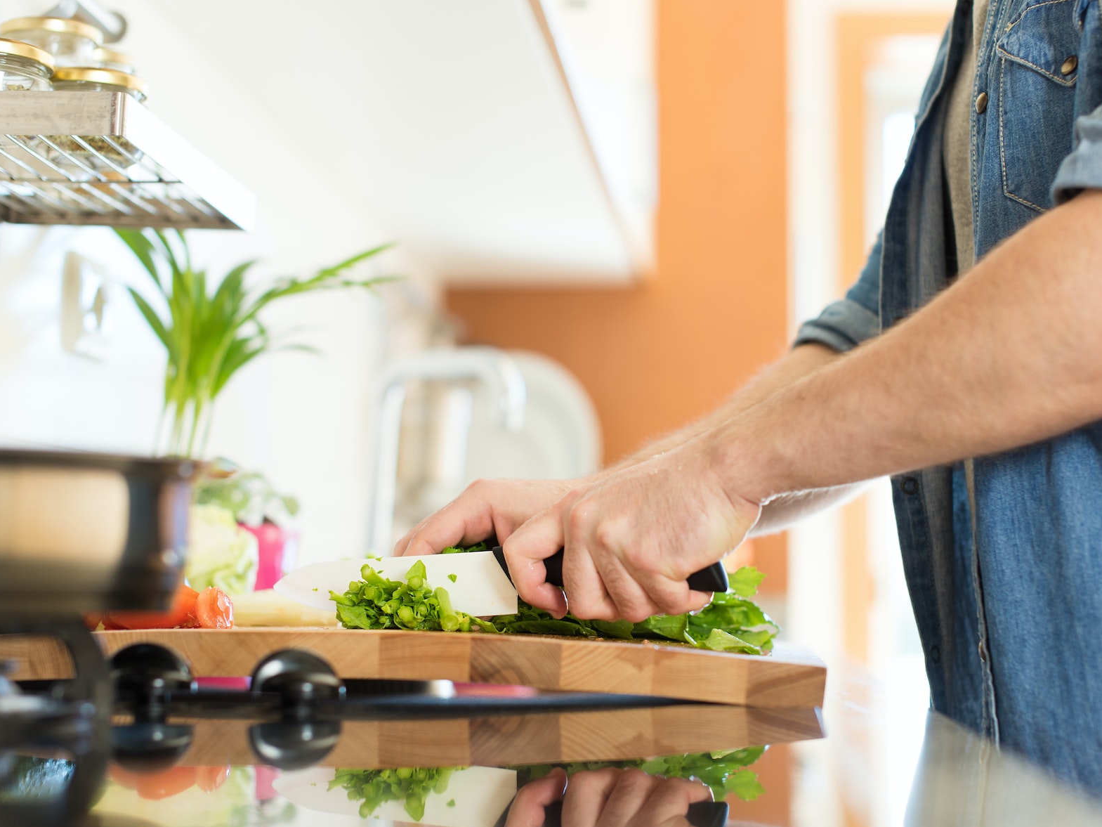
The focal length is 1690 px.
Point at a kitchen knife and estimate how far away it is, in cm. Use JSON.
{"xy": [449, 572], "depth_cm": 116.3}
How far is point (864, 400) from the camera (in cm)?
98.2
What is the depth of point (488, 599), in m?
1.163
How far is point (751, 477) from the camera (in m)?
1.036
